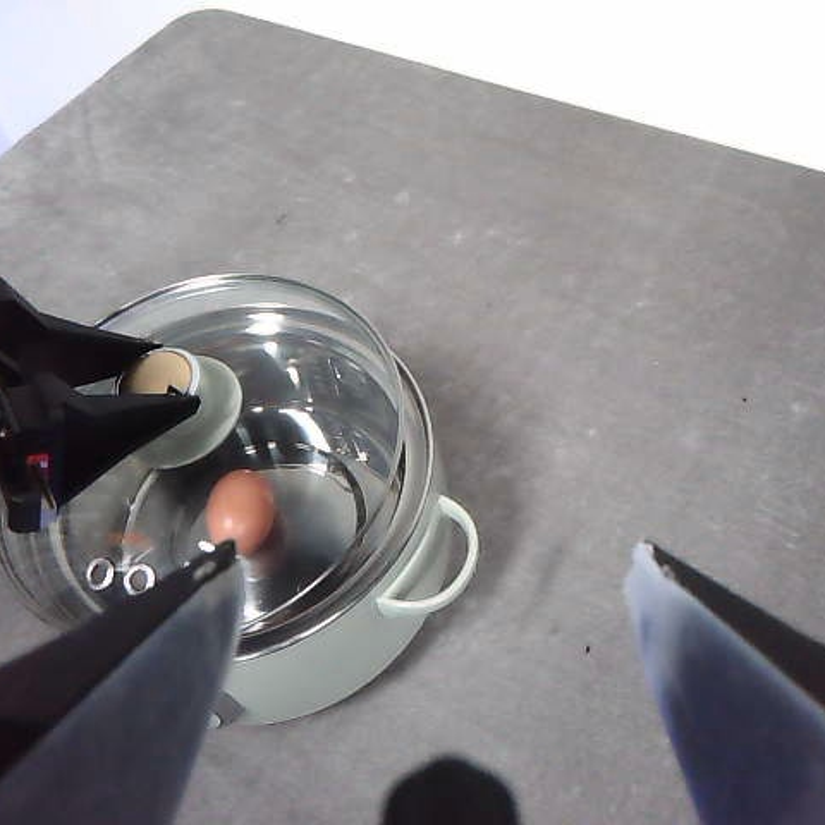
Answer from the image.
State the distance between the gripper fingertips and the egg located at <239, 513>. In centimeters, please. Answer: 37 cm.
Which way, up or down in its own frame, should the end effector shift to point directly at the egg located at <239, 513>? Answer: Down.
